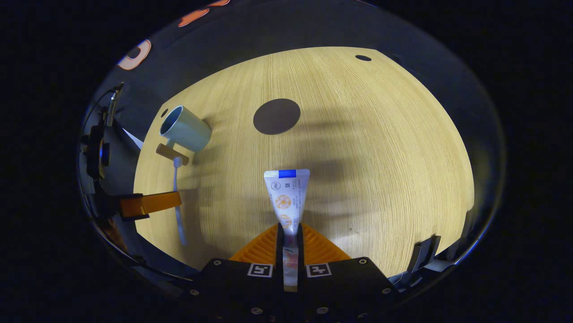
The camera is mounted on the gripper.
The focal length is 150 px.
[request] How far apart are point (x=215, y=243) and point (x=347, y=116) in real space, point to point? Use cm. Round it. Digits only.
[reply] 38
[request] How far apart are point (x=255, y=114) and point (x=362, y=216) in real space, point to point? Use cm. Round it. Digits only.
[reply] 30
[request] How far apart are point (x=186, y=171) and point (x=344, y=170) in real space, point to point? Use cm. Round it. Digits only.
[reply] 34
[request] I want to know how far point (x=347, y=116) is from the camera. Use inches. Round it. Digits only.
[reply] 9
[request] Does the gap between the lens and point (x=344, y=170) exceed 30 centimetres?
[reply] no
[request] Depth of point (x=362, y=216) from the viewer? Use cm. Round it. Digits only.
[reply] 18
